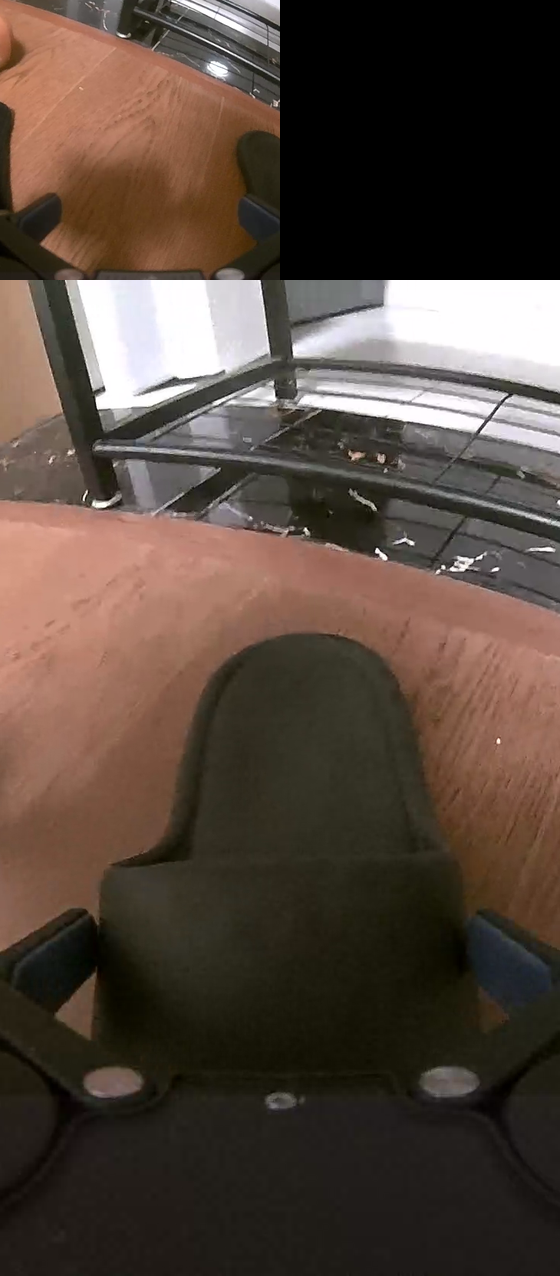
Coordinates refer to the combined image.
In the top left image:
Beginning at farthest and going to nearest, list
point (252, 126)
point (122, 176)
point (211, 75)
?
point (211, 75)
point (252, 126)
point (122, 176)

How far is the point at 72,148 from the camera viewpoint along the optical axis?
0.937 feet

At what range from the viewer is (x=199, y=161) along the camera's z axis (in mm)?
316

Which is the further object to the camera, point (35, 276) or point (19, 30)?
point (19, 30)

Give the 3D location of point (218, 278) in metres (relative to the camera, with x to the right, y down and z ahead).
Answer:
(0.019, 0.034, 0.058)

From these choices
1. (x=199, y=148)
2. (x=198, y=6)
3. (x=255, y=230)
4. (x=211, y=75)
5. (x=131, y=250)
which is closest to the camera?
(x=255, y=230)

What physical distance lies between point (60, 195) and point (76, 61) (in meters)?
0.213

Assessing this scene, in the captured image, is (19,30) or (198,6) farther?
(198,6)

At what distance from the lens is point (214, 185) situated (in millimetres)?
298

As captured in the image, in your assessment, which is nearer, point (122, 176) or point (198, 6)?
point (122, 176)

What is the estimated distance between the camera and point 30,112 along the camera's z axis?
0.992ft

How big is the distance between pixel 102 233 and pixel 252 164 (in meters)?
0.193

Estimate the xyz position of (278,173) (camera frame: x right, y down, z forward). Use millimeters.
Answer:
(169, 42, 302)

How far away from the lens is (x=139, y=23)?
0.448m

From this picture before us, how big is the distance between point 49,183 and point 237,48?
1.600 ft

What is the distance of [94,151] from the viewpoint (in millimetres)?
290

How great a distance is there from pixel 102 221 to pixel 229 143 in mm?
198

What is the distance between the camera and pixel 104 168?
0.918 feet

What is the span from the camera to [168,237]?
24.6 cm

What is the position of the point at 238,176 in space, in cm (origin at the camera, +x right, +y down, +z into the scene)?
(11.9, 4.5, 31.4)

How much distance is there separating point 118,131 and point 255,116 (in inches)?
8.77

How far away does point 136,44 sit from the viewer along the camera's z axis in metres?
0.446

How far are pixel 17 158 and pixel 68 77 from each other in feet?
0.467
